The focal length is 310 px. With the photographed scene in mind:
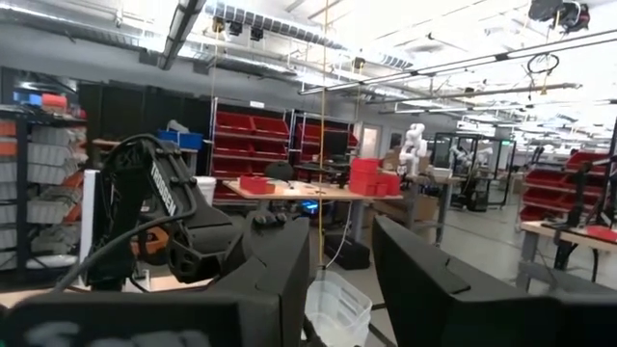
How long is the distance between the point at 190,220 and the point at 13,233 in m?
2.585

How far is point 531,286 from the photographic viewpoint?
235.0cm

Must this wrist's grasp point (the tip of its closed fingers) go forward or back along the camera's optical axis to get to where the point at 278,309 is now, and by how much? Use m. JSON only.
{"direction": "back", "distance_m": 0.054}

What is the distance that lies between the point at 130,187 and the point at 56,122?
2294 mm

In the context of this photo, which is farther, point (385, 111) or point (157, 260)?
point (385, 111)

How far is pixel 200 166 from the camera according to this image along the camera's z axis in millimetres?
4228

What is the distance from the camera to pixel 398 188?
319.5cm

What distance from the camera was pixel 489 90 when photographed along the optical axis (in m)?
4.878

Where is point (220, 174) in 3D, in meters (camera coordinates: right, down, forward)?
(-1.216, 0.000, 4.215)

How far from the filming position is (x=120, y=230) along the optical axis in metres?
0.561

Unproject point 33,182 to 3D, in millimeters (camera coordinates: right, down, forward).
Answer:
(-1909, 53, 2122)

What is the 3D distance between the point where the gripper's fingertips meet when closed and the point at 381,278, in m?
0.022

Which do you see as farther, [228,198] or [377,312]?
[228,198]

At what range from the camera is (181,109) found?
166.99 inches

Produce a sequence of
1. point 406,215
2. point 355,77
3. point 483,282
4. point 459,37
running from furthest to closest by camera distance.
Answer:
point 355,77, point 459,37, point 406,215, point 483,282

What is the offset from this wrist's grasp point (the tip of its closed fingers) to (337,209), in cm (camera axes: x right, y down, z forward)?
(32.1, 39.4, 360.0)

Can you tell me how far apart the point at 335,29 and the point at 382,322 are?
151.72 inches

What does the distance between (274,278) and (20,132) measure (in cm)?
272.1

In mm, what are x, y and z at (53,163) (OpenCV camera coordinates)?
(-1779, -80, 2133)

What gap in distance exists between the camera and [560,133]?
4.766 metres

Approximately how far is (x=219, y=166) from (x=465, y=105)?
4.092m

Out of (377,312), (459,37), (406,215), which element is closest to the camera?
(377,312)

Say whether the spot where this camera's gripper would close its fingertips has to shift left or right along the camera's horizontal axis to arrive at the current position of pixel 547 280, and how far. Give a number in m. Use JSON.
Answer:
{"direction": "right", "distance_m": 1.650}

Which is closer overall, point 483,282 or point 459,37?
point 483,282

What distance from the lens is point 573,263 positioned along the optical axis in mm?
2560

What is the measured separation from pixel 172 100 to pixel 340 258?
3.069m

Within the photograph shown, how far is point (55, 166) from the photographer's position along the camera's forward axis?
7.044 ft
